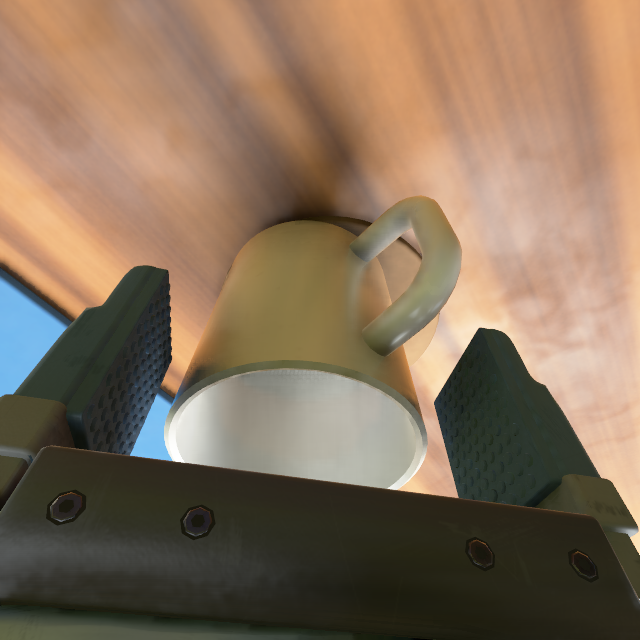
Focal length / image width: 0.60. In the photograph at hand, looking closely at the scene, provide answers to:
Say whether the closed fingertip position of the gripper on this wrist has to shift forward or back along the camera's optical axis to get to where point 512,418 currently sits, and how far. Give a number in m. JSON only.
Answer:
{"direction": "back", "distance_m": 0.030}

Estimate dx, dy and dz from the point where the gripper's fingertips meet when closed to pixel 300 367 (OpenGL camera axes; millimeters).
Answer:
(-5, -4, 28)

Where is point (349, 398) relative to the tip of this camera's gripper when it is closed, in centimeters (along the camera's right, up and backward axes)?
(1.4, -2.9, -5.5)

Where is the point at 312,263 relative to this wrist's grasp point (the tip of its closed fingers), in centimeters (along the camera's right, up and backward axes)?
(-0.2, 2.9, -1.4)

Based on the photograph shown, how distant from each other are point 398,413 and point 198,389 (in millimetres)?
77

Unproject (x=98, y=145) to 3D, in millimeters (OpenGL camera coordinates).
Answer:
(-93, 73, -167)

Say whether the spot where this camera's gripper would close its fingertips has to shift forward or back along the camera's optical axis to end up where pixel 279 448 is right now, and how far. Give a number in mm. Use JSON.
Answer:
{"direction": "forward", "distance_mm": 41}

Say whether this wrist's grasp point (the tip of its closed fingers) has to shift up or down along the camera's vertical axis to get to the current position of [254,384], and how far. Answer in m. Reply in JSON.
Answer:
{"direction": "down", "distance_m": 0.023}

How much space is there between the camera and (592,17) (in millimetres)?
137

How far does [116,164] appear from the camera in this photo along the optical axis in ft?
0.563

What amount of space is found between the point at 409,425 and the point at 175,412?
76mm

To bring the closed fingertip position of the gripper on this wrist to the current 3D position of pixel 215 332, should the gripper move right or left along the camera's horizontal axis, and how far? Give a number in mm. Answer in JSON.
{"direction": "left", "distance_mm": 33}

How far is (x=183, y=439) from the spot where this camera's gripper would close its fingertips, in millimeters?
56

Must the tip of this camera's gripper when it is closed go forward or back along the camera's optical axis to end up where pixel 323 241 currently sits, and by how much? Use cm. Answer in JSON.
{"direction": "forward", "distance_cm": 2.9}

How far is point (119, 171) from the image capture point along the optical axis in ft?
0.569

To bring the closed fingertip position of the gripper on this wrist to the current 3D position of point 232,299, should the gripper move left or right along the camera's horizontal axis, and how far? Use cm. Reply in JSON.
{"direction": "left", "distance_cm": 3.0}

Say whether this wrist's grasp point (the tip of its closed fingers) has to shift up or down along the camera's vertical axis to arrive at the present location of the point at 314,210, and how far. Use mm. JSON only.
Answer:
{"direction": "up", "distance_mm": 58}

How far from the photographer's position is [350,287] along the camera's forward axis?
0.139 meters

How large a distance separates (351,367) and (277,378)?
0.329ft

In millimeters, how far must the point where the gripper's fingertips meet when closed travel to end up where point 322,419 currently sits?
65
